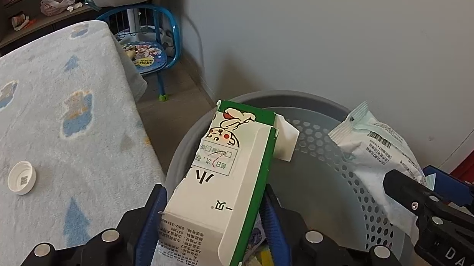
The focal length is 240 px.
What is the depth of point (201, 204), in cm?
10.2
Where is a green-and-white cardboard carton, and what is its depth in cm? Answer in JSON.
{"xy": [208, 219], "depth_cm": 9.8}
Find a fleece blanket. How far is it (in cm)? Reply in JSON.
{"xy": [55, 105], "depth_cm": 28.1}
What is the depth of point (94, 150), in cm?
23.6
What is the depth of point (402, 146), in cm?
13.3
